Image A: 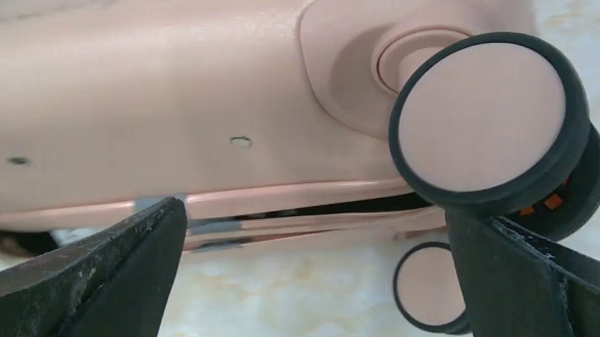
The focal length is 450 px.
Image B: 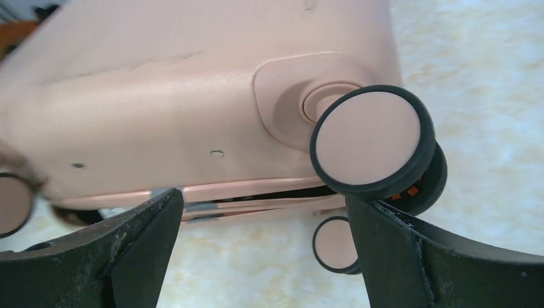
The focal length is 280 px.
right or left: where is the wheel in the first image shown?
right
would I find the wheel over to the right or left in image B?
right
